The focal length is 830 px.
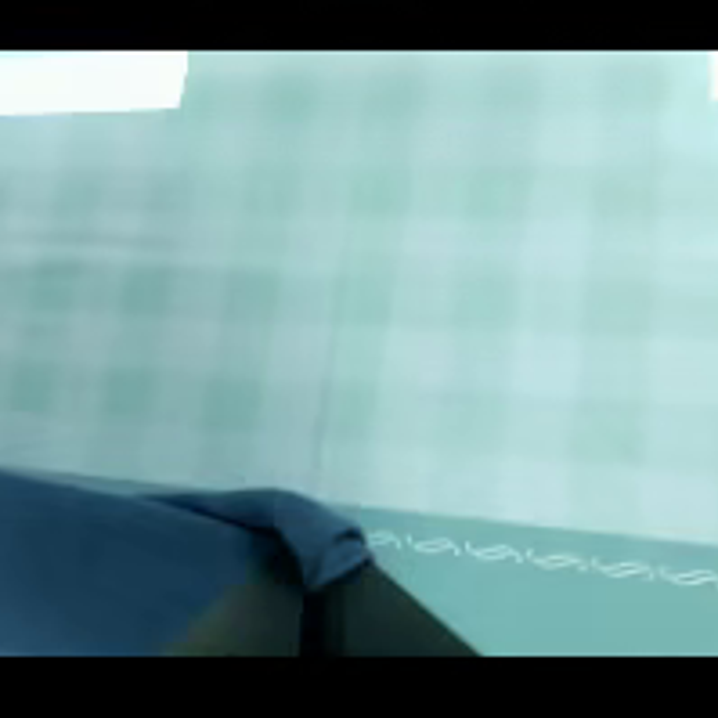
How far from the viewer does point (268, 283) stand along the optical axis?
57.5cm

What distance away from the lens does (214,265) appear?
58.7 centimetres

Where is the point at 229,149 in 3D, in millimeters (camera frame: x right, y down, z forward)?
(-95, -153, 608)

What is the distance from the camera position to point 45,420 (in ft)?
1.893

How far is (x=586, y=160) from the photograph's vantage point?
1.821 feet

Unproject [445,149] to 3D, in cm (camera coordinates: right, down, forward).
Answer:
(5.9, -14.3, 57.7)

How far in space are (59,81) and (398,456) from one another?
1.321ft

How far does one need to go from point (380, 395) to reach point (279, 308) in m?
0.095

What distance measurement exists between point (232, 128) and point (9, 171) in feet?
0.589

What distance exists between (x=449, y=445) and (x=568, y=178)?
0.192m

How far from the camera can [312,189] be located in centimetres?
58.8

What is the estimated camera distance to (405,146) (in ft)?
1.913

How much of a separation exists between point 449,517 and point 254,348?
0.576 ft

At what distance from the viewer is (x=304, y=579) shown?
0.559 ft

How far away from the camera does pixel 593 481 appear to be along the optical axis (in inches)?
19.42

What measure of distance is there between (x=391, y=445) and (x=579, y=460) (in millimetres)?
114

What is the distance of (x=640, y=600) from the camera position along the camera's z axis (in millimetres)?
468

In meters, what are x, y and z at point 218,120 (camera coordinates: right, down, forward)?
(-0.104, -0.176, 0.616)
